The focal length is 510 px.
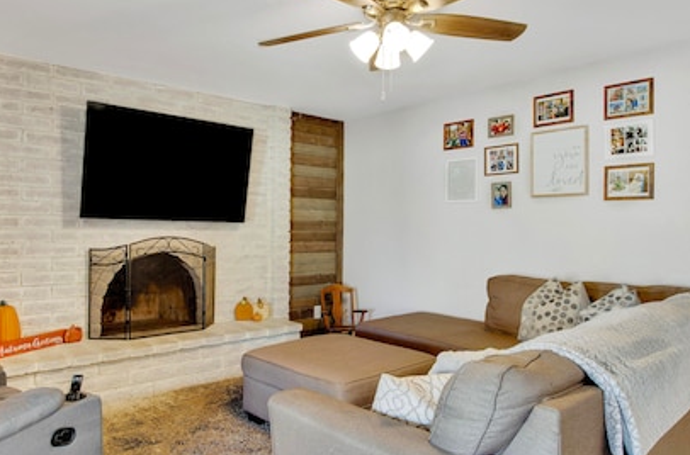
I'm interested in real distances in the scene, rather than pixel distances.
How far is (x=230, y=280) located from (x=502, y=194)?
2.35 m

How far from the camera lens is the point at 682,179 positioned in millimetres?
3487

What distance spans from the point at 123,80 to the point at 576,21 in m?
3.03

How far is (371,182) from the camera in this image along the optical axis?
17.1ft

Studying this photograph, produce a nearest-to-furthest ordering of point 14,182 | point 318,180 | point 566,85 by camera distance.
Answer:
point 14,182
point 566,85
point 318,180

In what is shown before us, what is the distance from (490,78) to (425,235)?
1.42 metres

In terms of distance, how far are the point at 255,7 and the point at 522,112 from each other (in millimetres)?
2368

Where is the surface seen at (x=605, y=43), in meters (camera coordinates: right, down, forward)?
(1.56, -1.13, 3.43)

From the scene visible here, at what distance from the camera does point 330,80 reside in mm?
4040

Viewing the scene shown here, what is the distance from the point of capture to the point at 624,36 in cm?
333

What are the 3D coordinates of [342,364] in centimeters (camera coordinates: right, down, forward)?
(-3, 76, 286)

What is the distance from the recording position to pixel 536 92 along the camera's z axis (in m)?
4.10

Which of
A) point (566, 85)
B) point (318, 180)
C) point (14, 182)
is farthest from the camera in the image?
point (318, 180)

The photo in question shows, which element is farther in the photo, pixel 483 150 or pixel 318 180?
pixel 318 180

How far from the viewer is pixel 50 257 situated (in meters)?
3.38

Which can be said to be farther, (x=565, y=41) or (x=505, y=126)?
(x=505, y=126)

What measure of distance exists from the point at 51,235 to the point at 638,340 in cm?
342

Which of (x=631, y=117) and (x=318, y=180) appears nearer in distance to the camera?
(x=631, y=117)

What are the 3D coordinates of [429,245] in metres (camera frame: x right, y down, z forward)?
(0.72, 0.16, 4.75)

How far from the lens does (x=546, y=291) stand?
3.69 m

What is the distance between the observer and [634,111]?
3.65 m

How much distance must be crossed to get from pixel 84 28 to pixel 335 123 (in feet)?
9.83

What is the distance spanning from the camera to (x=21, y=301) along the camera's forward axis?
3216 millimetres
